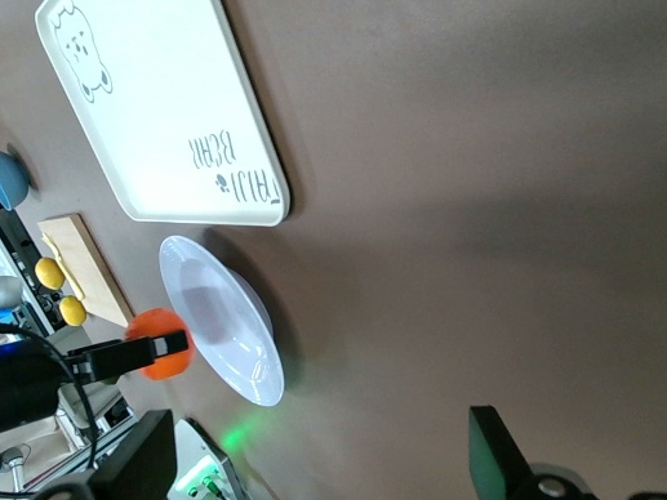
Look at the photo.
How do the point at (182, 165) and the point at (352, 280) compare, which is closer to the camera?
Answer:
The point at (352, 280).
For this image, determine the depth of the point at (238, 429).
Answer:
82.3 centimetres.
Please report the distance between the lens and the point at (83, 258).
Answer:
98.9 centimetres.
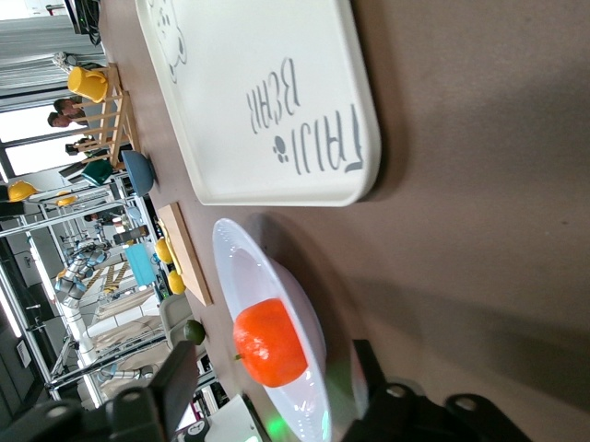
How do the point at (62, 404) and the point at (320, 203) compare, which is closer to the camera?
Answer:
The point at (62, 404).
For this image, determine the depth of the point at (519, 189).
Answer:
11.3 centimetres.
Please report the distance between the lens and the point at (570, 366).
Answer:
11.8 centimetres.
